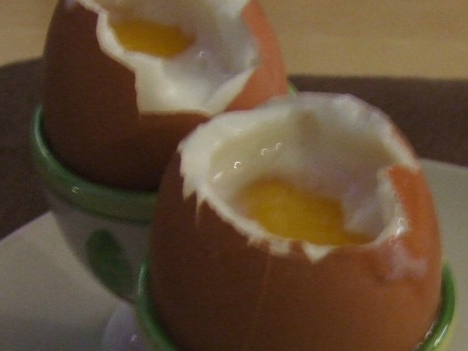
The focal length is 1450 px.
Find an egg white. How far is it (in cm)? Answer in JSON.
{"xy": [304, 159], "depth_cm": 23.3}
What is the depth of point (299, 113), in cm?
23.3
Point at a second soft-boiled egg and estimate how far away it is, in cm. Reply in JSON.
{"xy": [297, 246], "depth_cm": 21.3}
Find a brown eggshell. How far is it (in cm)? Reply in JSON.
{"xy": [291, 295], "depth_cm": 21.3}
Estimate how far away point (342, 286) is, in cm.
21.4
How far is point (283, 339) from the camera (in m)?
0.216
